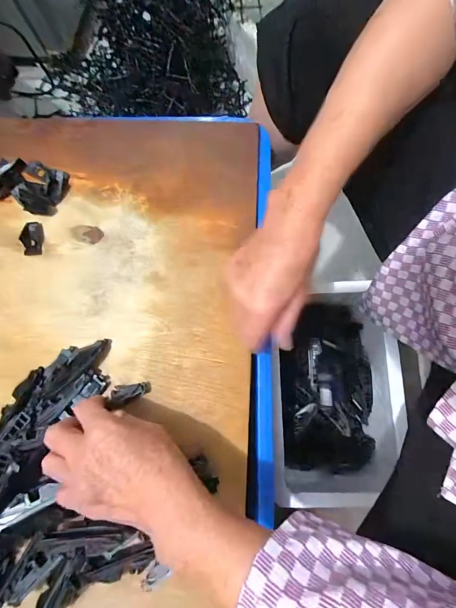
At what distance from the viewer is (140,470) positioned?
24.0 centimetres

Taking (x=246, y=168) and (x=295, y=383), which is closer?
(x=246, y=168)

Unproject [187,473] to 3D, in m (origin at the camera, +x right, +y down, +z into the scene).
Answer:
(-0.031, 0.128, 0.246)

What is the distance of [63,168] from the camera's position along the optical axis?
1.343 ft

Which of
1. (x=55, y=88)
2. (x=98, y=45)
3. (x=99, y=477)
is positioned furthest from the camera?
(x=55, y=88)

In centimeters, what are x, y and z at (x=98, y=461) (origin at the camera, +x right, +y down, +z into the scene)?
(-10.0, 12.2, 25.2)

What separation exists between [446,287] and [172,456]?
0.964ft

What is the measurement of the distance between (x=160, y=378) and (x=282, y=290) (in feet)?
0.569

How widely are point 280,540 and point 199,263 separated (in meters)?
0.274

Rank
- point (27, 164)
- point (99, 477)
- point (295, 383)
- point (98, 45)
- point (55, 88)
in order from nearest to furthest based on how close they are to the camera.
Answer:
point (99, 477) → point (27, 164) → point (295, 383) → point (98, 45) → point (55, 88)

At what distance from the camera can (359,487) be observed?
43.8 centimetres

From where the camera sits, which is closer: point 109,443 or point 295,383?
point 109,443

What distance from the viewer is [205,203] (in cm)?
39.9

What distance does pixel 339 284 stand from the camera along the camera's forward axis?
0.481 m

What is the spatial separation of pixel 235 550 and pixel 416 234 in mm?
345

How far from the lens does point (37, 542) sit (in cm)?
29.6

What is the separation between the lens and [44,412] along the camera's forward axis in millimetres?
333

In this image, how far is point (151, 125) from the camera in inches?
16.24

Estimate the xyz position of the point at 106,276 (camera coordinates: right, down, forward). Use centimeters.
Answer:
(-14.2, -3.2, 38.1)

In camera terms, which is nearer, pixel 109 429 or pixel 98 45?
pixel 109 429

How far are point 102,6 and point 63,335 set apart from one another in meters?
0.682

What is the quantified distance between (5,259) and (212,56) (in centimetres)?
66.7

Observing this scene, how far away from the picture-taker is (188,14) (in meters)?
0.675
